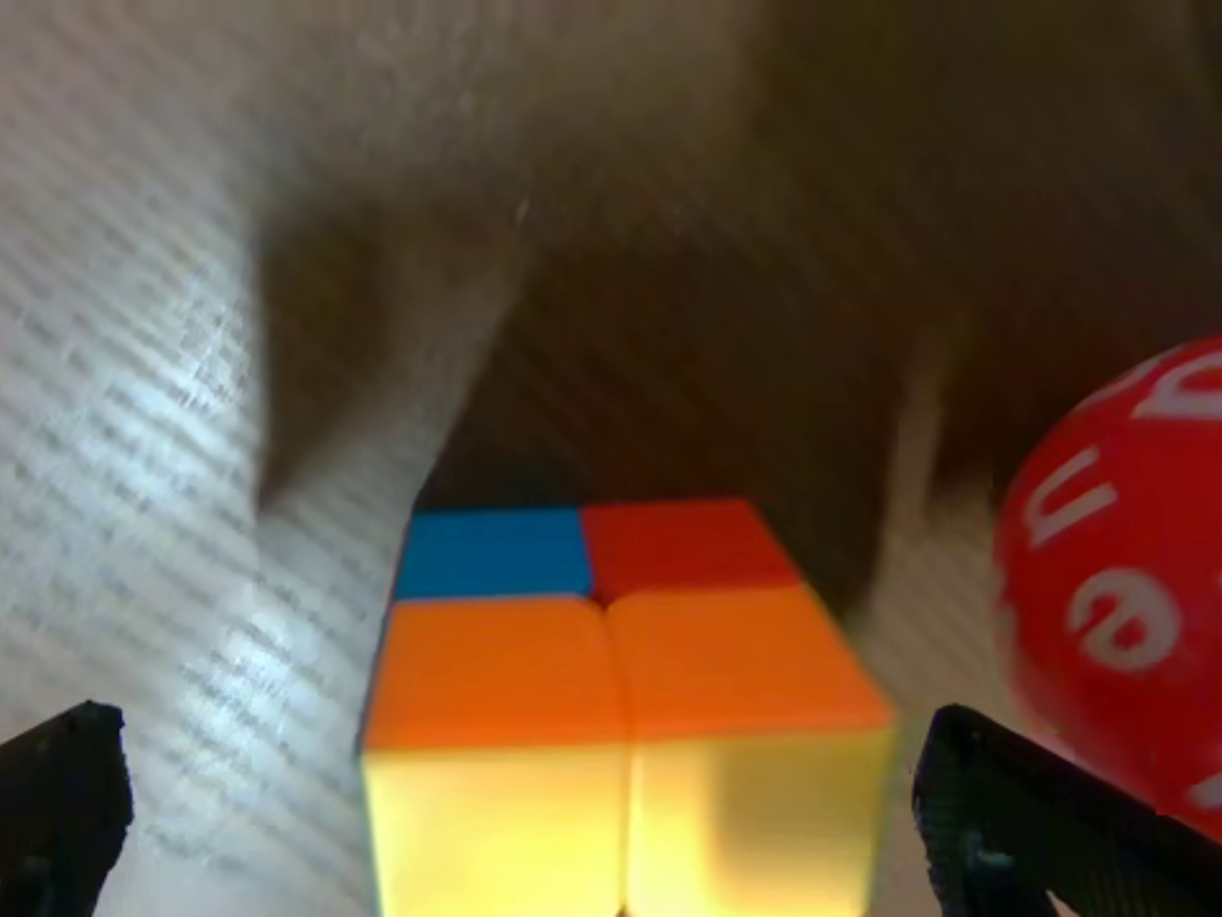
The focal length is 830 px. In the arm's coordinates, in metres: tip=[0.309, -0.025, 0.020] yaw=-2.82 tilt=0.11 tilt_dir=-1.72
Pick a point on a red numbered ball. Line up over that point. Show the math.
Red numbered ball: pixel (1157, 536)
Going straight down, the gripper lands at: (501, 752)
Offset right in the image ≈ 0.064 m
Offset up in the image ≈ 0.030 m
Image right, in the arm's axes = (cos(yaw), sin(yaw)) = (cos(-2.82), sin(-2.82)) = (-0.949, -0.316)
Image up, in the arm's axes = (-sin(yaw), cos(yaw)) = (0.316, -0.949)
Move = offset right * image right + offset up * image up = 0.064 * (-0.949, -0.316) + 0.030 * (0.316, -0.949) = (-0.051, -0.049) m
Goal = tip + move = (0.309, -0.025) + (-0.051, -0.049) = (0.258, -0.074) m
Distance to move = sqrt((-0.051)^2 + (-0.049)^2) = 0.071 m
Lined up before moving (within 0.02 m)? 0.071 >= 0.02, so no
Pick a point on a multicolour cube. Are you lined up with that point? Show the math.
Multicolour cube: pixel (632, 722)
Going straight down, the gripper lands at: (501, 752)
Offset right in the image ≈ 0.011 m
Offset up in the image ≈ 0.015 m
Image right, in the arm's axes = (cos(yaw), sin(yaw)) = (cos(-2.82), sin(-2.82)) = (-0.949, -0.316)
Image up, in the arm's axes = (-sin(yaw), cos(yaw)) = (0.316, -0.949)
Move = offset right * image right + offset up * image up = 0.011 * (-0.949, -0.316) + 0.015 * (0.316, -0.949) = (-0.006, -0.018) m
Goal = tip + move = (0.309, -0.025) + (-0.006, -0.018) = (0.303, -0.043) m
Distance to move = sqrt((-0.006)^2 + (-0.018)^2) = 0.019 m
Lined up (within 0.02 m)? 0.019 < 0.02, so yes
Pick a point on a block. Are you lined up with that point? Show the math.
Block: pixel (762, 722)
Going straight down, the gripper lands at: (501, 752)
Offset right in the image ≈ 0.023 m
Offset up in the image ≈ 0.016 m
Image right, in the arm's axes = (cos(yaw), sin(yaw)) = (cos(-2.82), sin(-2.82)) = (-0.949, -0.316)
Image up, in the arm's axes = (-sin(yaw), cos(yaw)) = (0.316, -0.949)
Move = offset right * image right + offset up * image up = 0.023 * (-0.949, -0.316) + 0.016 * (0.316, -0.949) = (-0.017, -0.022) m
Goal = tip + move = (0.309, -0.025) + (-0.017, -0.022) = (0.292, -0.047) m
Distance to move = sqrt((-0.017)^2 + (-0.022)^2) = 0.028 m
Lined up (within 0.02 m)? 0.028 >= 0.02, so no
